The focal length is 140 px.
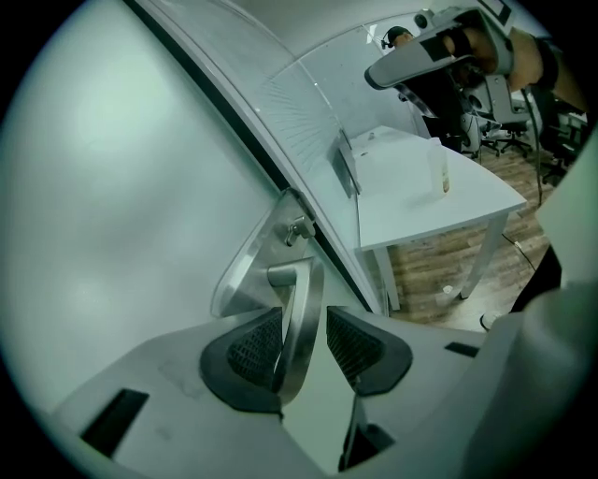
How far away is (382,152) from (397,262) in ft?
2.951

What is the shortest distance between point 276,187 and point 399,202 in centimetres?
50.7

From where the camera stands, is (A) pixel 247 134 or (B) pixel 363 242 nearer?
(A) pixel 247 134

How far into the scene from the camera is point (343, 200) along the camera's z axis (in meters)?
0.530

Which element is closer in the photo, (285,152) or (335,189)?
(285,152)

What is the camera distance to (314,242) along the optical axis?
0.275m

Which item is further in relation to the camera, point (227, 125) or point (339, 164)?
point (339, 164)

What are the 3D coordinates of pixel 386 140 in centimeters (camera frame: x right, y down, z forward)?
(80.8, -93.6, 108.5)

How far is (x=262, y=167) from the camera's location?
19.3cm

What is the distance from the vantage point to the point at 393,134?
3.747ft

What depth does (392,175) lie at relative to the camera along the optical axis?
0.633m

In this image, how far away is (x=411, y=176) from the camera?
21.60 inches

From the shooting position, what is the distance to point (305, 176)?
0.226m

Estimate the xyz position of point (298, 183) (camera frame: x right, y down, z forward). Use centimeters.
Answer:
(-0.6, -8.3, 20.8)

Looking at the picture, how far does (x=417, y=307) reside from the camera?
2.389 ft

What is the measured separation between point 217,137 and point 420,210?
58.1 centimetres

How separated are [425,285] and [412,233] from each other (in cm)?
75.4
